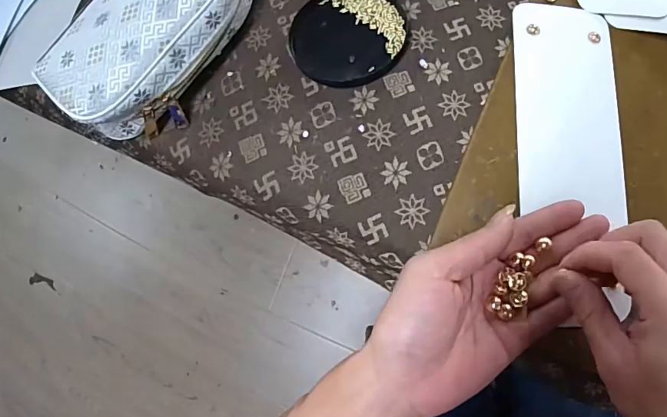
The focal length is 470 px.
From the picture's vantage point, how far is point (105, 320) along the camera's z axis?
1.184 meters

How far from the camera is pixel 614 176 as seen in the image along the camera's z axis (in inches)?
12.43

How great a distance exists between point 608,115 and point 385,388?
0.270 m

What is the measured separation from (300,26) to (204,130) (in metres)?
0.118

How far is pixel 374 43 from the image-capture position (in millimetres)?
382

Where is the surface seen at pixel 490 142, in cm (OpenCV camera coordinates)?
(11.6, -5.2, 34.2)

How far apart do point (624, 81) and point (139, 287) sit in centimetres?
118.6

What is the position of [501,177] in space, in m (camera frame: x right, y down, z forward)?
(0.123, -0.024, 0.336)

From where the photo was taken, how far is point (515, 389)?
0.405 metres

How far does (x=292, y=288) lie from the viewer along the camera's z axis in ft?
3.596

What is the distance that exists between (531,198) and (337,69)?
18.7 cm

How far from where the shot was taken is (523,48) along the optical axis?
0.347 metres

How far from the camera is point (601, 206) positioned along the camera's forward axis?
1.029ft

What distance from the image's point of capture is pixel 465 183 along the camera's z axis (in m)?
0.340

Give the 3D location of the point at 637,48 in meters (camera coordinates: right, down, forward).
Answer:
(0.252, -0.153, 0.337)

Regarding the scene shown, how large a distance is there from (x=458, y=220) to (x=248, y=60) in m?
0.232

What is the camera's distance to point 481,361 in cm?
26.2

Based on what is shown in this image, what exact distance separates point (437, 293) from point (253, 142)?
21.0 cm
